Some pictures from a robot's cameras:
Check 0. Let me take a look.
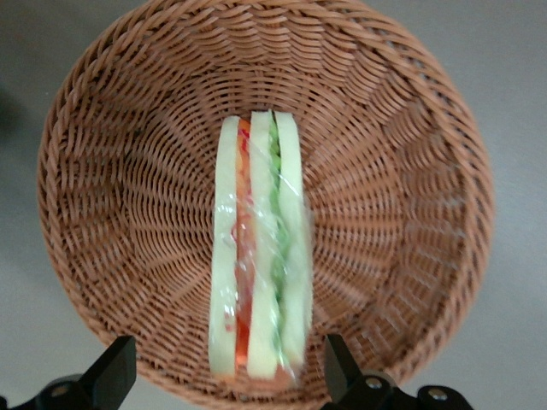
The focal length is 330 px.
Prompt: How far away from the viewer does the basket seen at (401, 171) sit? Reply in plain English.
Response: The camera is separated from the basket seen at (401, 171) by 230 millimetres.

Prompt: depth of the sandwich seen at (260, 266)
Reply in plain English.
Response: The camera depth at the sandwich seen at (260, 266) is 159 millimetres.

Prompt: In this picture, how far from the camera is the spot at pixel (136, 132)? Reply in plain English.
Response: The spot at pixel (136, 132) is at a depth of 249 millimetres.

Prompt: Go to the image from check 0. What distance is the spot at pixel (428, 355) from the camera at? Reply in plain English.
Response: Along the camera's viewing axis, the spot at pixel (428, 355) is 215 millimetres out.

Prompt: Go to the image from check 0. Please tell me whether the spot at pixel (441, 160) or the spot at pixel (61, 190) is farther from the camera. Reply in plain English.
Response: Of the spot at pixel (441, 160) and the spot at pixel (61, 190), the more remote from the camera is the spot at pixel (61, 190).

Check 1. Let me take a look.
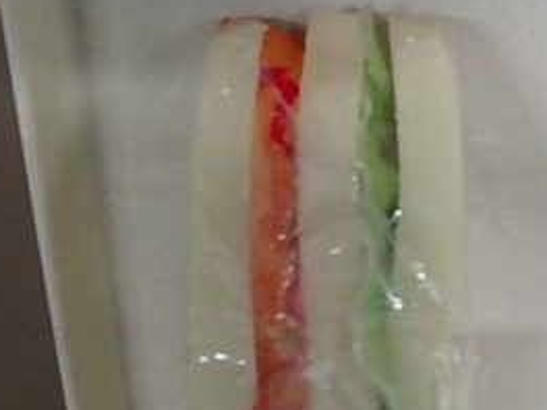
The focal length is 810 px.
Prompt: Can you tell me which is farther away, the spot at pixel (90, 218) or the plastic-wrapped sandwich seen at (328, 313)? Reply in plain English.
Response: As for the spot at pixel (90, 218) and the plastic-wrapped sandwich seen at (328, 313), the farther away is the spot at pixel (90, 218).

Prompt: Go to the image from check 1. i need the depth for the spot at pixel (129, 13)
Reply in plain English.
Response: The distance between the lens and the spot at pixel (129, 13) is 177 millimetres.

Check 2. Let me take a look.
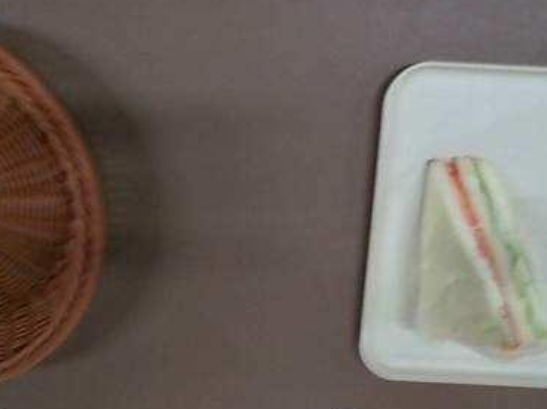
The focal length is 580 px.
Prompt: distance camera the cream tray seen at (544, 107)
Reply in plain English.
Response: The depth of the cream tray seen at (544, 107) is 444 millimetres.

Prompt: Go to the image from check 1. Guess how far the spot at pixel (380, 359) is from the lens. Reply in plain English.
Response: The spot at pixel (380, 359) has a depth from the camera of 124 millimetres.

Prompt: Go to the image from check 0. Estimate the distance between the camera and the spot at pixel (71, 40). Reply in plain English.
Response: Relative to the camera, the spot at pixel (71, 40) sits at a depth of 251 millimetres.

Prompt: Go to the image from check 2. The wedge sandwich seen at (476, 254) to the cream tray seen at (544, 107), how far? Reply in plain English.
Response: The wedge sandwich seen at (476, 254) and the cream tray seen at (544, 107) sit about 126 millimetres from each other.

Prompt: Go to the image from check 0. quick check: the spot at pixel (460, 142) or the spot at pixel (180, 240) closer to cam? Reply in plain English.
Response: In the depth comparison of the spot at pixel (460, 142) and the spot at pixel (180, 240), the closer one is the spot at pixel (460, 142).

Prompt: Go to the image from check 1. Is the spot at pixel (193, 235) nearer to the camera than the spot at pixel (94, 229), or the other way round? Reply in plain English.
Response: Of the spot at pixel (94, 229) and the spot at pixel (193, 235), the shallower in depth is the spot at pixel (193, 235).

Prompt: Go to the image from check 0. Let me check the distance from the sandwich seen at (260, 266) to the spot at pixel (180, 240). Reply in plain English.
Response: From the sandwich seen at (260, 266) to the spot at pixel (180, 240) it is 128 millimetres.

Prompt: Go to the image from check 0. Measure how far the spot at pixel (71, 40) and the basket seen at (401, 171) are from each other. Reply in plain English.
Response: Going straight from the spot at pixel (71, 40) to the basket seen at (401, 171) covers 265 millimetres.

